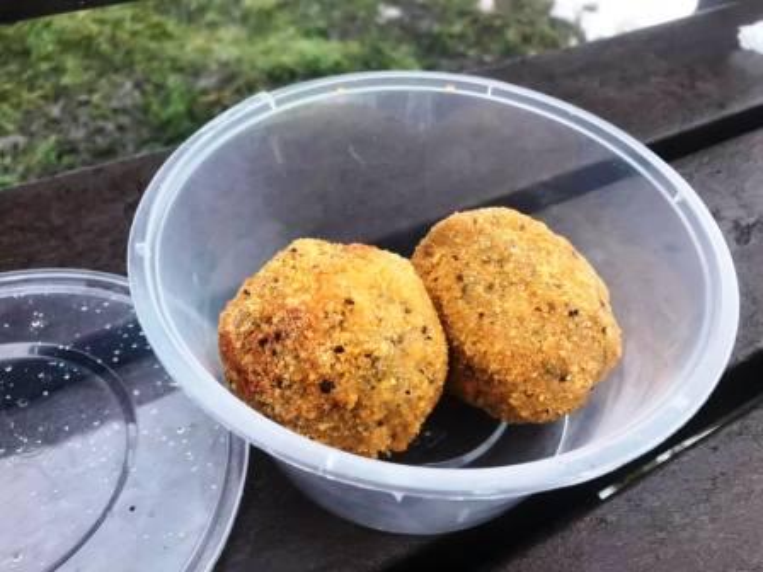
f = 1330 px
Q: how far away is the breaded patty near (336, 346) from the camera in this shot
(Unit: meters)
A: 0.250
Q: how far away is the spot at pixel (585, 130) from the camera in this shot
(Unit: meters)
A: 0.319
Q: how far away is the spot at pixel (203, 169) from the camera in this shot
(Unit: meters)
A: 0.296
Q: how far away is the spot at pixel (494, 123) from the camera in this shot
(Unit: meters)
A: 0.334
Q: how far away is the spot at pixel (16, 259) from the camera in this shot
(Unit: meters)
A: 0.308
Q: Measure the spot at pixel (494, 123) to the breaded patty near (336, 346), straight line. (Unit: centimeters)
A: 10.6
